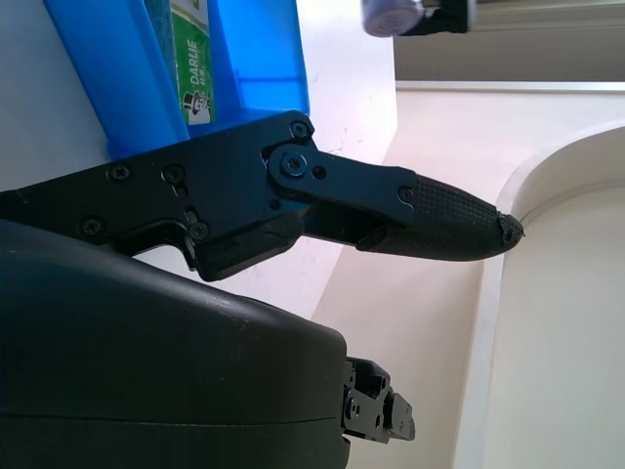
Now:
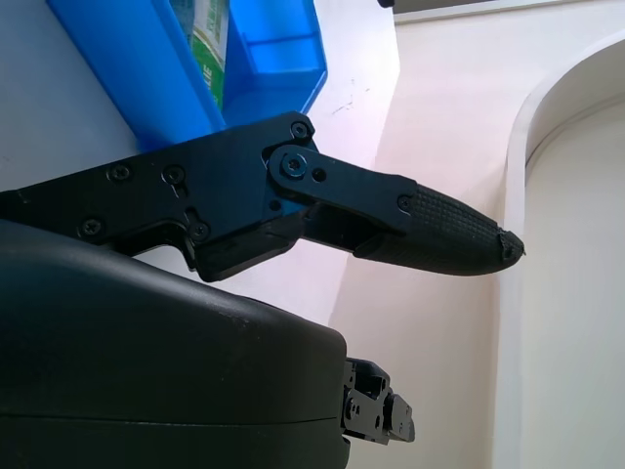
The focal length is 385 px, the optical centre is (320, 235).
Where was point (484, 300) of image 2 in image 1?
[457, 363]
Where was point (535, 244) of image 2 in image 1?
[513, 312]
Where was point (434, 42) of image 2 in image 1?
[433, 109]
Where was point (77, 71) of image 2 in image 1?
[63, 77]
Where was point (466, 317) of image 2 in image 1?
[437, 378]
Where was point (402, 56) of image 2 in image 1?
[402, 117]
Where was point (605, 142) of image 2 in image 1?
[586, 220]
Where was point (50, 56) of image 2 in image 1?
[38, 59]
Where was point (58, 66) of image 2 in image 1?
[43, 69]
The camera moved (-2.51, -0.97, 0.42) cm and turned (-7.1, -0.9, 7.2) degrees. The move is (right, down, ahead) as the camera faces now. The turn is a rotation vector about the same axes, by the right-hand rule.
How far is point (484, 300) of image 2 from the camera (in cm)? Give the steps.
Match in image 1: (457, 363)
Lens distortion: small
Corrected for the turn = (457, 363) rotated by (7.1, 0.9, -7.2) degrees = (471, 295)
Parallax in x = 471 - 484 = -13 px
Pixels from centre = 471 - 320 = 151 px
Depth = (focal length * move right - pixels from centre * move ahead) / parallax = (385 * (-2.51) - 151 * 0.42) / (-13) = (-966.35 - 63.42) / (-13) = -1029.77 / (-13) = 79.2 cm
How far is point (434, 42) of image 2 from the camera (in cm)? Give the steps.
Match in image 1: (433, 109)
Lens distortion: small
Corrected for the turn = (433, 109) rotated by (7.1, 0.9, -7.2) degrees = (425, 38)
Parallax in x = 425 - 434 = -9 px, too small to triangulate
Estimated depth ≈ 110.0 cm
